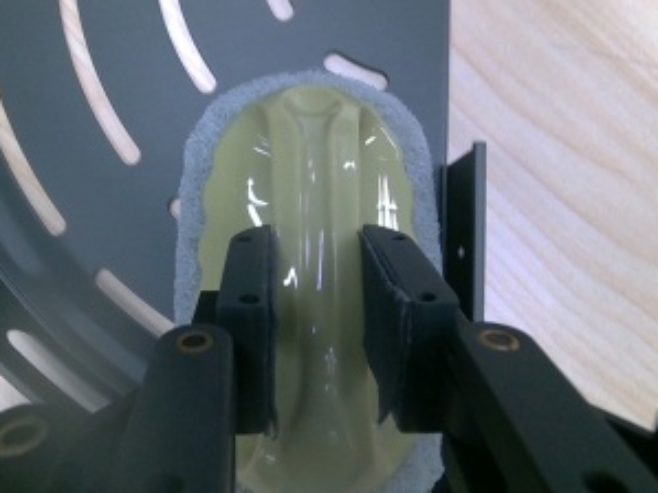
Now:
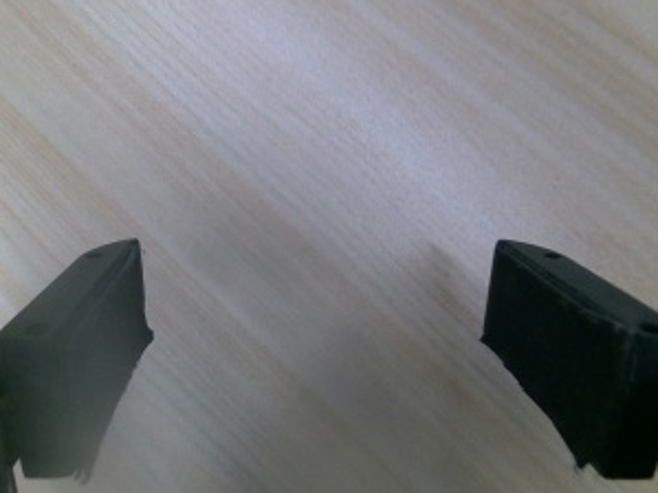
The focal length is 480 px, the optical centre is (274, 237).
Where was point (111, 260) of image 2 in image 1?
on the gripper
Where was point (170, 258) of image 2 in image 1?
out of view
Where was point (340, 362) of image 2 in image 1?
out of view
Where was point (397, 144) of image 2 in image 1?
out of view
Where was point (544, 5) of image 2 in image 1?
out of view
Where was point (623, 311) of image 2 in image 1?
on the gripper
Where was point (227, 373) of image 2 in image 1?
out of view
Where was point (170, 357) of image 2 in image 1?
out of view
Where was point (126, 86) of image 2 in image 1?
out of view
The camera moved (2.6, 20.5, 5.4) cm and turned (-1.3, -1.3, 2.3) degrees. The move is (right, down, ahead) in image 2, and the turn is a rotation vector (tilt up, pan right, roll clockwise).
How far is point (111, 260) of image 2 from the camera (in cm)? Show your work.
Match in image 1: it moves with the camera, so can't triangulate
Depth by eye: about 8.6 cm
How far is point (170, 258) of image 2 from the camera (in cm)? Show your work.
Match in image 1: out of view, so can't triangulate
Depth by eye: about 12.9 cm
